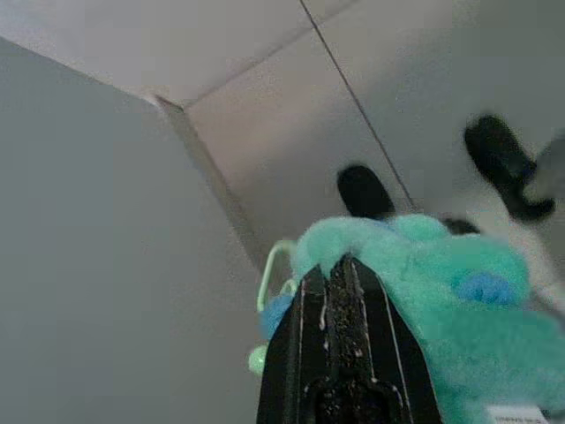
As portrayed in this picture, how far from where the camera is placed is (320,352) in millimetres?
76

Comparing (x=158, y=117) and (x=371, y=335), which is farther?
(x=158, y=117)

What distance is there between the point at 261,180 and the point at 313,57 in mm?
231

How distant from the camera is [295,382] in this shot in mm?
70

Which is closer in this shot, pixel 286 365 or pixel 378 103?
pixel 286 365

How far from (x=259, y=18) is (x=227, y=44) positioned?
7.0 centimetres

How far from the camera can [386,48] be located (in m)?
0.605

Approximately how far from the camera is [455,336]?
0.094 meters

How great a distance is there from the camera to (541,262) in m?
0.606

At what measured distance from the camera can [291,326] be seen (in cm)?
8.4

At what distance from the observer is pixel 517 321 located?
0.312 ft

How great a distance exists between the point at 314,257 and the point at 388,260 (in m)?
0.025

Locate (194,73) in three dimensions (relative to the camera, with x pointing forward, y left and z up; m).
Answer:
(0.635, 0.159, 0.241)

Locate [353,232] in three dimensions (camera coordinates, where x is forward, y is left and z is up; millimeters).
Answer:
(126, -24, -8)

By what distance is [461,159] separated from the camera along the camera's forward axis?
0.610 meters

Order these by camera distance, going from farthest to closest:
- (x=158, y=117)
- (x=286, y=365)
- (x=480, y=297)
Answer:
(x=158, y=117)
(x=480, y=297)
(x=286, y=365)

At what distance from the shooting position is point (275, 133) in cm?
64.5

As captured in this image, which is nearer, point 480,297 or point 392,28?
point 480,297

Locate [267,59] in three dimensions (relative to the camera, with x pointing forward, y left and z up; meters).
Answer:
(0.627, 0.031, 0.262)

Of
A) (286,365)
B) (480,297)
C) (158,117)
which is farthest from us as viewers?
(158,117)

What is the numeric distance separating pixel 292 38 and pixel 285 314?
617mm

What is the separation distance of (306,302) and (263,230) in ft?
1.871

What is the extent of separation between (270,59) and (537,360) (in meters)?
0.622
